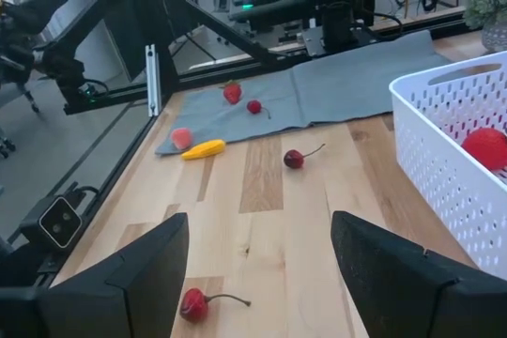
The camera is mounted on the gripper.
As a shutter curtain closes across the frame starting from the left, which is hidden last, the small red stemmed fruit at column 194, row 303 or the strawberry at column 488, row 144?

the strawberry

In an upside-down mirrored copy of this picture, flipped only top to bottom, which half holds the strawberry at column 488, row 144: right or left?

right

